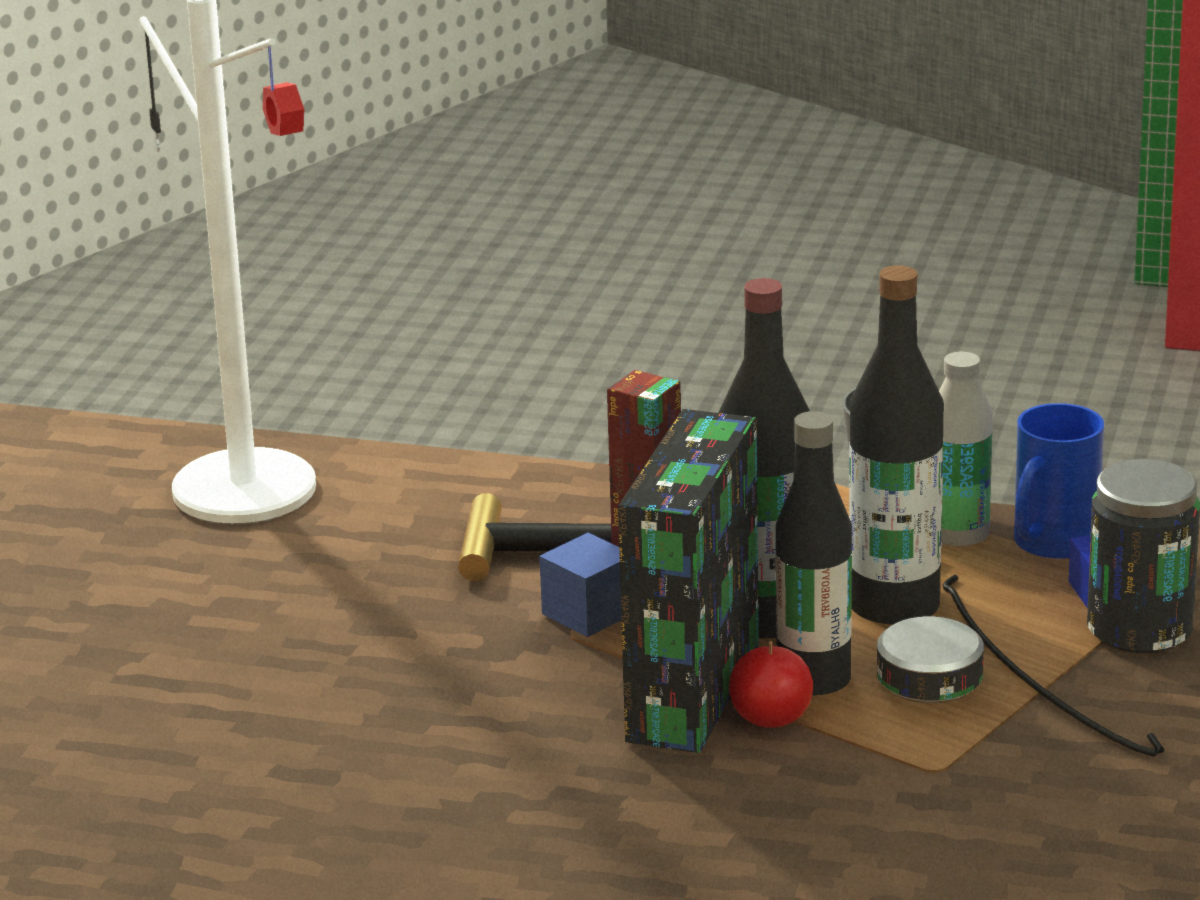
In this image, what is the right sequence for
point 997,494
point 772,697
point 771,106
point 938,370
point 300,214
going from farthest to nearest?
point 771,106 → point 300,214 → point 938,370 → point 997,494 → point 772,697

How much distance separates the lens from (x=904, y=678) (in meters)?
2.665

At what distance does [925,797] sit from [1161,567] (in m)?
0.295

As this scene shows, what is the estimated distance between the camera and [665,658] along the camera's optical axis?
2.585 meters

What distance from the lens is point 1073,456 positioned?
9.287 feet

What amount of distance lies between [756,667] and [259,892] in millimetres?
430

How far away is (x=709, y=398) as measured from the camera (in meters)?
5.225

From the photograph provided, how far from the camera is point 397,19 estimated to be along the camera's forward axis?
20.292 feet

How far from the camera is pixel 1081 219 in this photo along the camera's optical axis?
5.802m

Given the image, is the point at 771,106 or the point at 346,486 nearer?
the point at 346,486

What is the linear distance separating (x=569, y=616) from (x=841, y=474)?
2.234 m

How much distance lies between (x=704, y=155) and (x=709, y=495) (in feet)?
11.835

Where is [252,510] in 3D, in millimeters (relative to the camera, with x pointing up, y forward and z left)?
(-53, 2973, 307)

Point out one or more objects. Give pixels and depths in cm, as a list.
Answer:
- bottle (965,452): 285.8 cm
- mug (1056,476): 283.9 cm

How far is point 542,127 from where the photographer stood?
20.529ft

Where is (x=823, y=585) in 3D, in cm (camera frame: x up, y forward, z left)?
(-10.6, 264.2, -17.5)

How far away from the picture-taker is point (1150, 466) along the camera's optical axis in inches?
107.16
